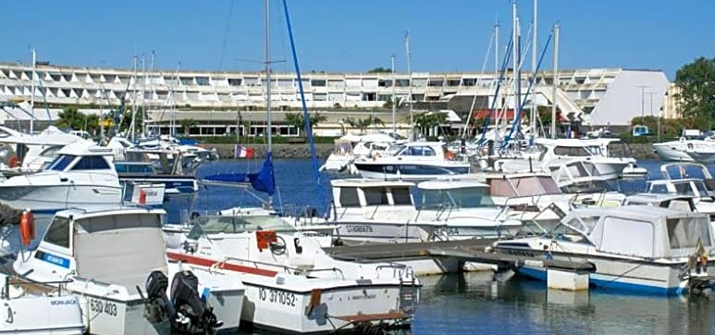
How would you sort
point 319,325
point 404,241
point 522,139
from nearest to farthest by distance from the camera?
1. point 319,325
2. point 404,241
3. point 522,139

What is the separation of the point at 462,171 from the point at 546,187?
1786 cm

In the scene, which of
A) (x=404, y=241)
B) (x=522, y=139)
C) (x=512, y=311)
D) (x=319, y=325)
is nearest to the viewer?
(x=319, y=325)

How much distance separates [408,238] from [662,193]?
9.42 meters

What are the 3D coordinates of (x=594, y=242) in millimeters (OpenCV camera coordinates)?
(5400, 1719, 26704)

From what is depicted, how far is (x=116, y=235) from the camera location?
67.5ft

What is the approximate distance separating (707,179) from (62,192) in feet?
74.7

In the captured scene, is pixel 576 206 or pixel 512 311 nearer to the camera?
pixel 512 311

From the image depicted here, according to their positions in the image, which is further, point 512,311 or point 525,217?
point 525,217

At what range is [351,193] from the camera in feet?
103

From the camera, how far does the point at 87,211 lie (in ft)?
68.6

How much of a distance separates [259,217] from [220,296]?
16.1 feet

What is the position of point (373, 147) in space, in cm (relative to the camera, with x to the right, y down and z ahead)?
(106, -134, 7840)

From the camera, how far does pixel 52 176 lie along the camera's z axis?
43197mm

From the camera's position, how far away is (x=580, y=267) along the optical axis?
26.0 metres

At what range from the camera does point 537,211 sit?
33.2m

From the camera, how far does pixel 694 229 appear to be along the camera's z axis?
26144 millimetres

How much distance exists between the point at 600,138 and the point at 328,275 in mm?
56994

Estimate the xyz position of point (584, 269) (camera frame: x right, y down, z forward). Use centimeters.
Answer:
(503, 227, 2596)

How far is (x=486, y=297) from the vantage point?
25696 millimetres

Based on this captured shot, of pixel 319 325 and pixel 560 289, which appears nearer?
pixel 319 325

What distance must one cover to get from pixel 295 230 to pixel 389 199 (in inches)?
319

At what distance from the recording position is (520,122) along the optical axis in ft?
218
